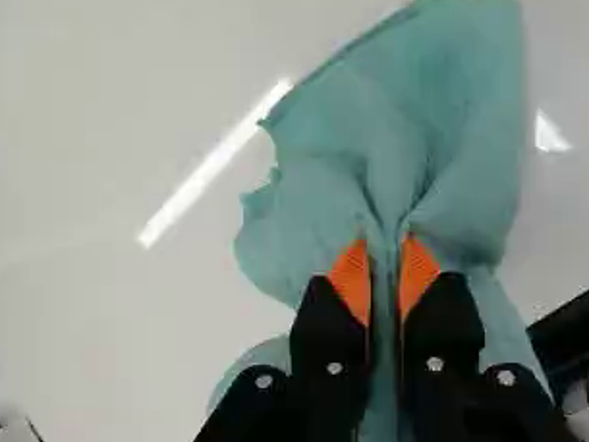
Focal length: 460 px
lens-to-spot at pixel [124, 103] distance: 0.39 m
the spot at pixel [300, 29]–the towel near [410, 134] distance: 0.14 m
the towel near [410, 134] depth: 0.19 m
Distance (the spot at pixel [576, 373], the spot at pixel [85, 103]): 0.71 m
